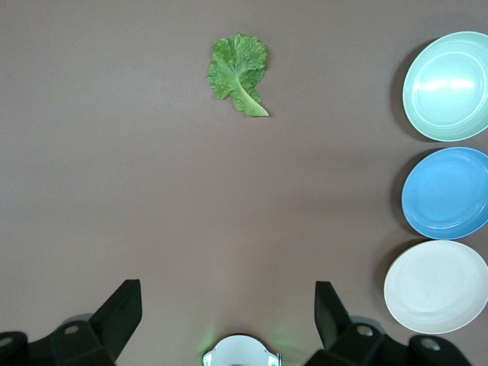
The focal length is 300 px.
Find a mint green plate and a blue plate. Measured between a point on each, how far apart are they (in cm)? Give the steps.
Mint green plate: at (446, 79), depth ≈ 56.6 cm
Blue plate: at (444, 194), depth ≈ 62.2 cm
Difference across the image ≈ 22.7 cm
Depth difference = 62.2 - 56.6 = 5.6 cm
Distance = sqrt(difference across the image^2 + depth difference^2) = sqrt(22.7^2 + 5.6^2) = 23.4 cm
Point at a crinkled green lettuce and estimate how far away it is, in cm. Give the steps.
Location: (236, 69)
Edge pixels: (236, 35), (238, 110)
Apparent span = sqrt((238 - 236)^2 + (110 - 35)^2) = 75 px
Actual span ≈ 14.1 cm
Distance = focal length * actual span / apparent span = 300 * 14.1 / 75 = 56.4 cm
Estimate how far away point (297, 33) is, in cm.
56.9
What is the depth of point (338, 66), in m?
0.580
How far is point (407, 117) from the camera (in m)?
0.573
